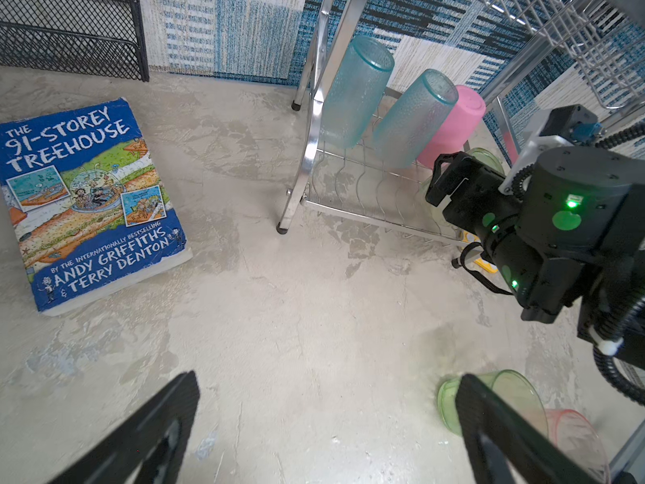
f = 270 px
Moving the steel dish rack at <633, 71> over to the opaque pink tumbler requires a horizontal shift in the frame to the left.
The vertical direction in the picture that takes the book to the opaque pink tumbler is up.
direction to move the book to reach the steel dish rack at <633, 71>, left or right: right
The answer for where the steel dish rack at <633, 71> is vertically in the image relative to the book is up.
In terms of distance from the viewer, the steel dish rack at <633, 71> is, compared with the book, farther.
